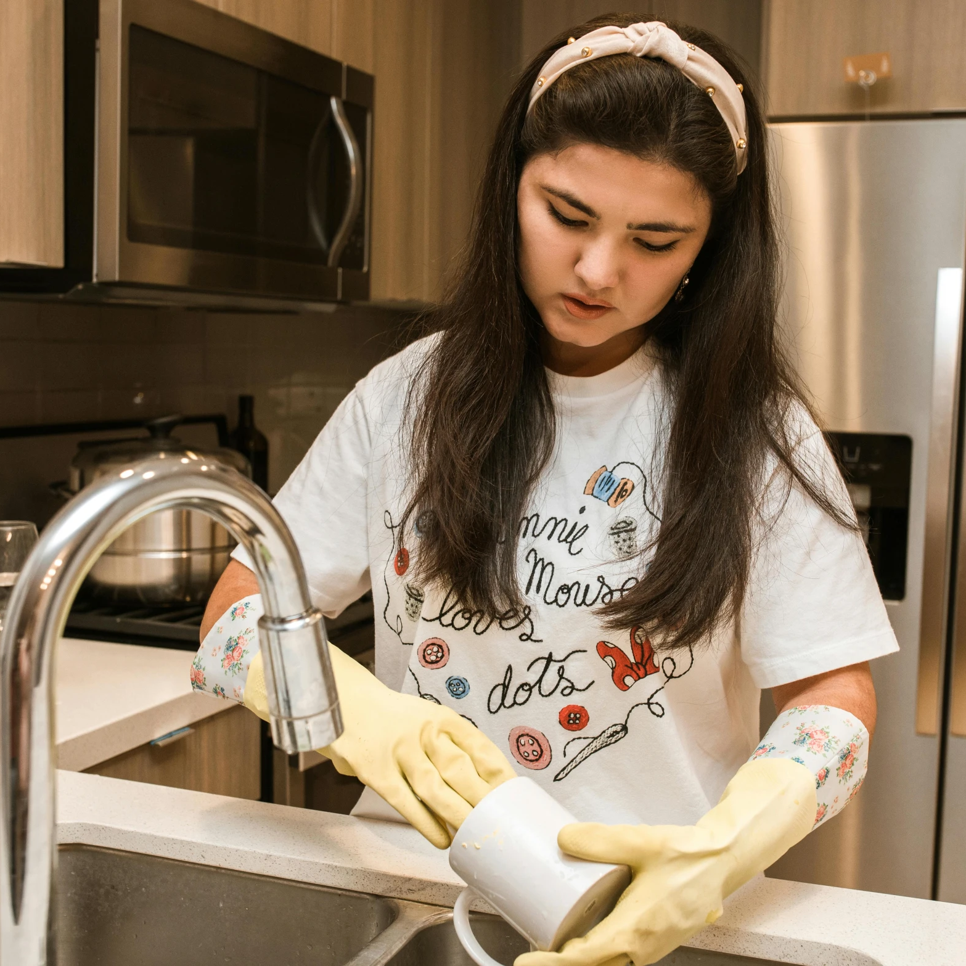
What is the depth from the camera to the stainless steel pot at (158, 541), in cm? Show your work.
Edge pixels: (162, 416), (161, 606)
Actual size parallel to the image plane ≈ 27.2 cm
Size in pixels = sqrt((162 - 161)^2 + (606 - 416)^2) = 190 px
Focal length ≈ 1220 px
Depth = focal length * actual size / size in pixels = 1220 * 27.2 / 190 = 174.7 cm
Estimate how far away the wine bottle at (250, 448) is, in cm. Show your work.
Edge pixels: (238, 397), (267, 489)
Actual size parallel to the image plane ≈ 18.1 cm
Size in pixels = sqrt((267 - 238)^2 + (489 - 397)^2) = 96 px
Depth = focal length * actual size / size in pixels = 1220 * 18.1 / 96 = 230.0 cm
